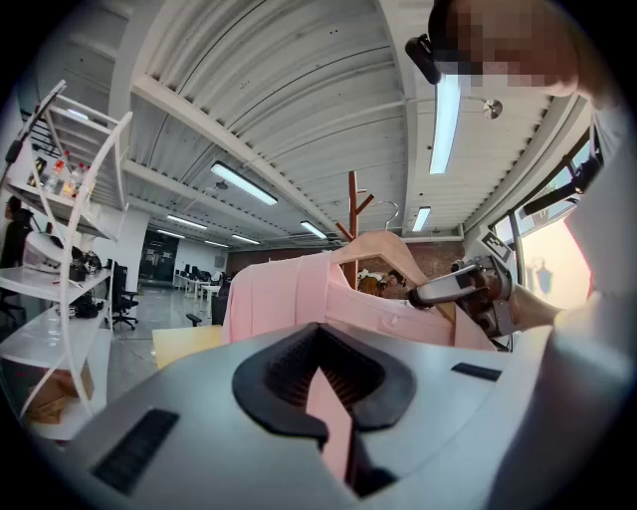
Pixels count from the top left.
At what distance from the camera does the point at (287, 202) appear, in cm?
327.8 cm.
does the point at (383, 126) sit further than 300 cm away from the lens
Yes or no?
No.
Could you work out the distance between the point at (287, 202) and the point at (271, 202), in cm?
76.6 cm.
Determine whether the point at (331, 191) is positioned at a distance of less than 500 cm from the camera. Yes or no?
Yes.
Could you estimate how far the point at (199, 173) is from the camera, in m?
2.108 m.
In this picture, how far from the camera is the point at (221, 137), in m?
1.334 m.
